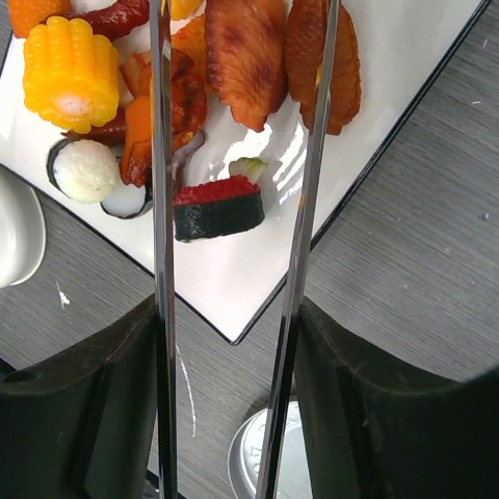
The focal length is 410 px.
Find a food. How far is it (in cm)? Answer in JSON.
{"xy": [70, 80], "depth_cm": 18.5}
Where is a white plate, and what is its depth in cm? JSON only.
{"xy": [230, 278], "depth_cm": 23.6}
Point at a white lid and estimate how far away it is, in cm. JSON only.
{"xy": [1, 238], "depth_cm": 28.0}
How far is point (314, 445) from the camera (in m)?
0.10
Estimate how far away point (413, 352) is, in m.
0.23
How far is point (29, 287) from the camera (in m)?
0.32
